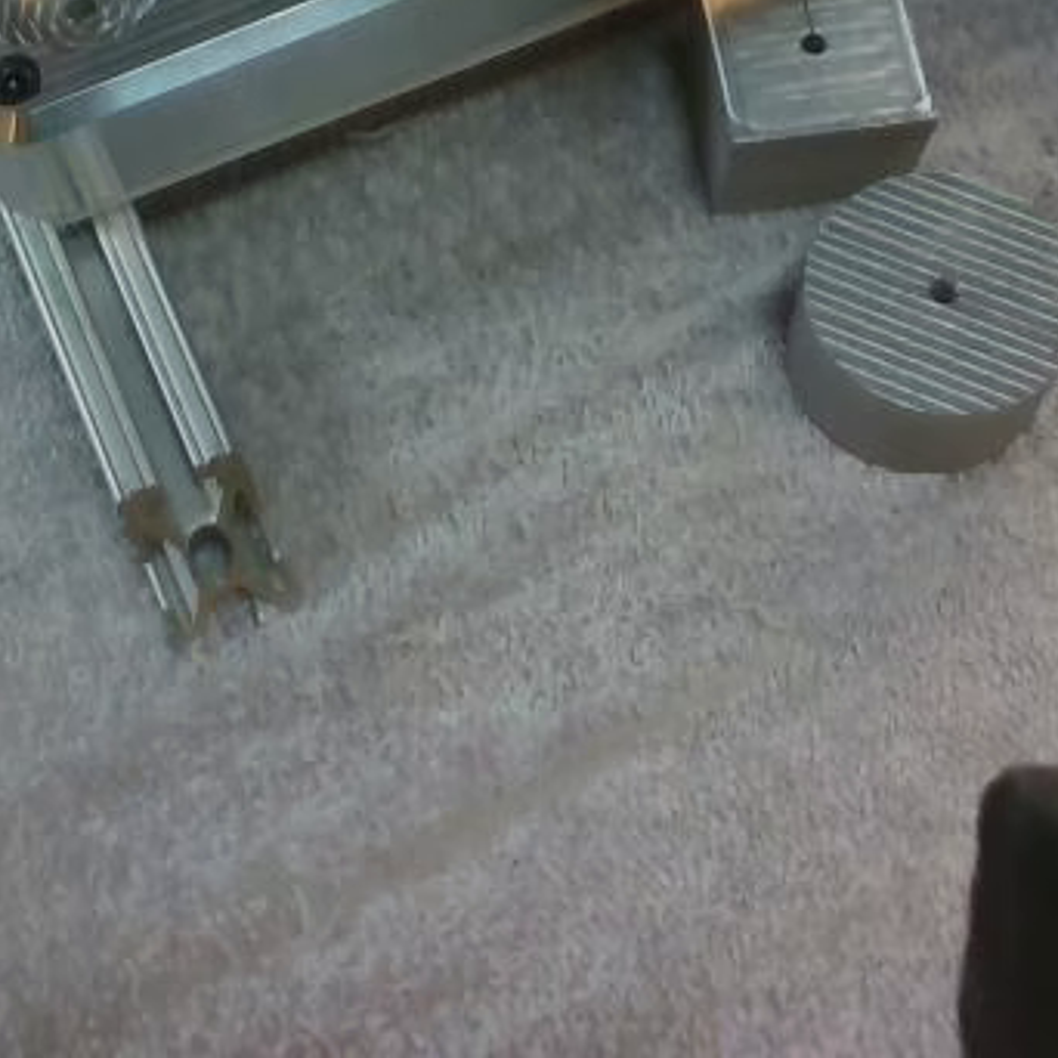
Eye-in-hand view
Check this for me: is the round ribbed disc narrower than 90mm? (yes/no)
yes
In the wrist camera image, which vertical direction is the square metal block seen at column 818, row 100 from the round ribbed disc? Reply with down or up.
up
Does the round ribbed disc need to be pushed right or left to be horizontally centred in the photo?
left
